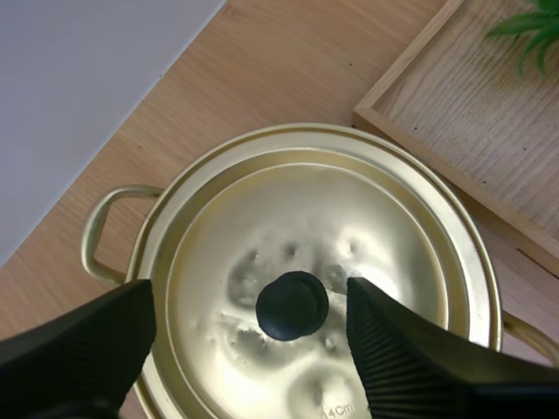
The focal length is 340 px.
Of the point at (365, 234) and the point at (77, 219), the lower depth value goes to the point at (365, 234).
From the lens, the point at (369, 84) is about 0.240 m away.
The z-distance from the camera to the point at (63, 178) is 0.272 m.
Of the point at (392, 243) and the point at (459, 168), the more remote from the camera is the point at (459, 168).
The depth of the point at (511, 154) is 0.207 m.
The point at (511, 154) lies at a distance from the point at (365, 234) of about 0.123 m.
